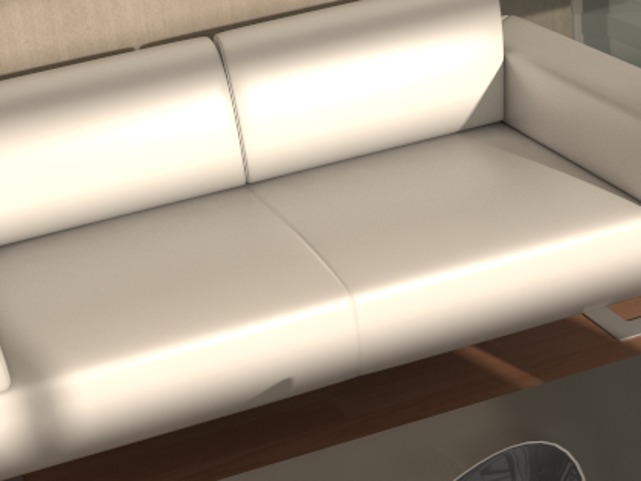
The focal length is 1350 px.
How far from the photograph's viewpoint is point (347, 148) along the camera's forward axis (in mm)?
3299

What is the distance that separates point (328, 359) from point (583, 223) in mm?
620

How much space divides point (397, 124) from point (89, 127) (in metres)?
0.76

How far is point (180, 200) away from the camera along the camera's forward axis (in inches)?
125

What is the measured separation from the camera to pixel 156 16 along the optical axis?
11.5 ft

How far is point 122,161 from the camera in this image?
122 inches

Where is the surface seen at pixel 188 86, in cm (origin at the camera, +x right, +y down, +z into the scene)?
(-31, -36, 313)

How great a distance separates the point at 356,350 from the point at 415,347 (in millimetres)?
132

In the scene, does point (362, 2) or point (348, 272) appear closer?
point (348, 272)

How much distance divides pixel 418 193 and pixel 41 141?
859mm

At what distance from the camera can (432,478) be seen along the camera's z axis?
7.58 feet

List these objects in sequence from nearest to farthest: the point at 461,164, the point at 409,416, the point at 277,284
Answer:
the point at 277,284
the point at 409,416
the point at 461,164

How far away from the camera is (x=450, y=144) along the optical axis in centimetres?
334

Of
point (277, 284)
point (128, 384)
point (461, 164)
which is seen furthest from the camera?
point (461, 164)

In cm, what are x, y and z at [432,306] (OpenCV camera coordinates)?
(22, 13, 281)

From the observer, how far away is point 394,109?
332 cm

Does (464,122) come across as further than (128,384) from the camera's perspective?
Yes

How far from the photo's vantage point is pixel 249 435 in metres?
3.00

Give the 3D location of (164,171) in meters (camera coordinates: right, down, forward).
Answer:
(-0.36, -0.16, 3.14)

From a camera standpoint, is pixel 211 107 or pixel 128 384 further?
pixel 211 107

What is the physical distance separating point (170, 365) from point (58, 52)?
3.82 feet

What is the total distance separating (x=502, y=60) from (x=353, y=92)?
40 cm

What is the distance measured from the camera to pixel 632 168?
2.99 meters
